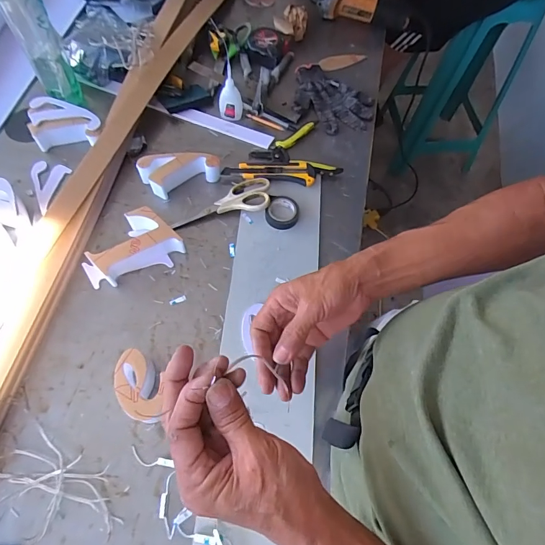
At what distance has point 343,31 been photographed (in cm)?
93.1

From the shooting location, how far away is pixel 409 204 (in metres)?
1.61

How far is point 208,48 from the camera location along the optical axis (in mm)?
870

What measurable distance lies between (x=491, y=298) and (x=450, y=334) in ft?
0.16

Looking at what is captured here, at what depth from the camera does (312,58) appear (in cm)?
86.4

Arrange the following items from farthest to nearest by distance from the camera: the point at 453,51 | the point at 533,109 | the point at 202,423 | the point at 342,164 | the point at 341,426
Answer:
the point at 533,109 > the point at 453,51 > the point at 342,164 > the point at 341,426 > the point at 202,423

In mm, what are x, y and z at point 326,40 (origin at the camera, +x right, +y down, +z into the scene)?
(129, -559, 914)

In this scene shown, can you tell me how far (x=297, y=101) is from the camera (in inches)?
30.76

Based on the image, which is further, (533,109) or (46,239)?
(533,109)

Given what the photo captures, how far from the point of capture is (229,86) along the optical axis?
71.1 cm

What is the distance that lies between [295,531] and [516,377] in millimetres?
175

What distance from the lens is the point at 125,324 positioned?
0.57 metres

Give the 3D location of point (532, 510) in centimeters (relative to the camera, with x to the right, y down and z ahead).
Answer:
(14.9, 13.6, 21.8)

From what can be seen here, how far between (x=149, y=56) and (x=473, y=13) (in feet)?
3.22

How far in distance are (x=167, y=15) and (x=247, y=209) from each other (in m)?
0.56

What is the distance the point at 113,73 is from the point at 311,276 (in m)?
0.66

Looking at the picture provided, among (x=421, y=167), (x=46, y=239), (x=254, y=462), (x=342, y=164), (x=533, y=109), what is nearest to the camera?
(x=254, y=462)

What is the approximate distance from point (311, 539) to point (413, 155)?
1.59 m

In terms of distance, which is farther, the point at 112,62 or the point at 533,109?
the point at 533,109

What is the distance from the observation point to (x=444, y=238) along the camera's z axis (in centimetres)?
38.7

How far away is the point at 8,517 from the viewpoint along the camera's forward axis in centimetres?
45.3

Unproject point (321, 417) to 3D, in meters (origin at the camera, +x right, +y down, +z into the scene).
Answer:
(0.072, 0.214, 0.563)

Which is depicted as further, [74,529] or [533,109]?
[533,109]
